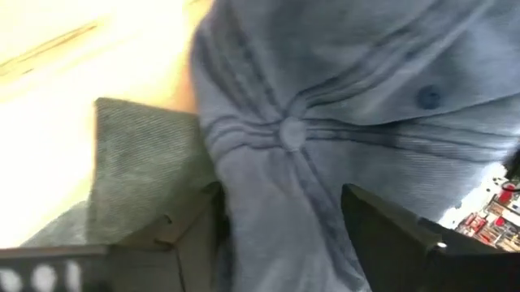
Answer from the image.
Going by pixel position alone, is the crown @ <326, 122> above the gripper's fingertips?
yes
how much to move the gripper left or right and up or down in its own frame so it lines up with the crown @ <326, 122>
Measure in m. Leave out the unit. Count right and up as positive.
+0.016, +0.028
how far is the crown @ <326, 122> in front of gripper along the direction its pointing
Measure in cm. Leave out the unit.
1.0
